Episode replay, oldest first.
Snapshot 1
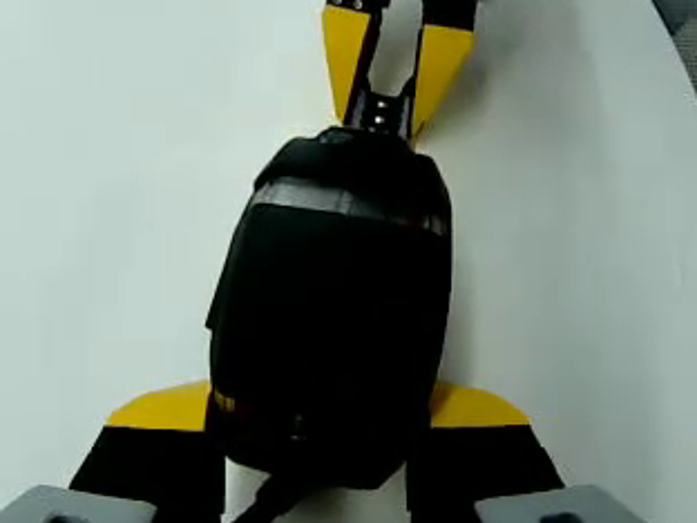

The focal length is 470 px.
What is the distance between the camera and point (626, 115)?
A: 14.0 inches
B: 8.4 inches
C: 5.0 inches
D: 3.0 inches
B
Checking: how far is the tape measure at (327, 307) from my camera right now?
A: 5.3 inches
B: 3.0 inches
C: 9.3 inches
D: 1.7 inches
B
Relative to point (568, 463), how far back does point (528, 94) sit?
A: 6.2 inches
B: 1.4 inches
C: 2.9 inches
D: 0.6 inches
C
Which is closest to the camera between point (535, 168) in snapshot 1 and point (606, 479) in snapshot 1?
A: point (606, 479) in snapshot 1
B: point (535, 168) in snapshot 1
A
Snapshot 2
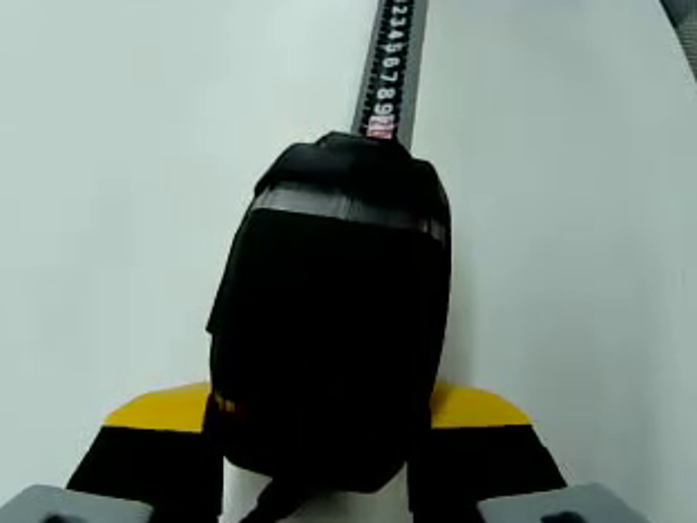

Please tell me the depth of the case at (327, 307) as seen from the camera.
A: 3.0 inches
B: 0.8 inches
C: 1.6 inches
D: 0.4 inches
A
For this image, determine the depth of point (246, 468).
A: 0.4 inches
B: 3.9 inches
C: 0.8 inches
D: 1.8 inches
B
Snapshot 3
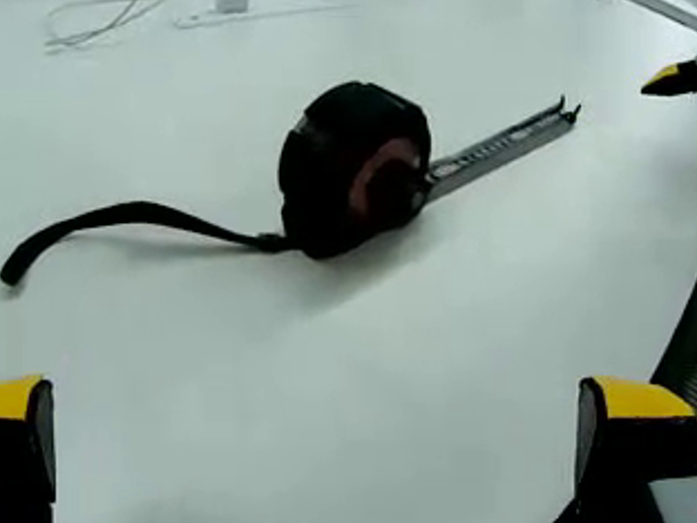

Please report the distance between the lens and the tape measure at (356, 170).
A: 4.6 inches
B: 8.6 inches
B
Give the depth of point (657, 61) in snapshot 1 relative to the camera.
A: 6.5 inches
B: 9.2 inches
B
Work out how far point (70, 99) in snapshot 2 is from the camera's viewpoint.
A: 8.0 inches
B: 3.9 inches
A
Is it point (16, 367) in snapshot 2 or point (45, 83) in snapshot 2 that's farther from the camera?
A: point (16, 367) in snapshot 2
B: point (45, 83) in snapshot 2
B
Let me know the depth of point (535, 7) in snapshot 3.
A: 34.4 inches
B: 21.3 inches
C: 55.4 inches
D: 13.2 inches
A
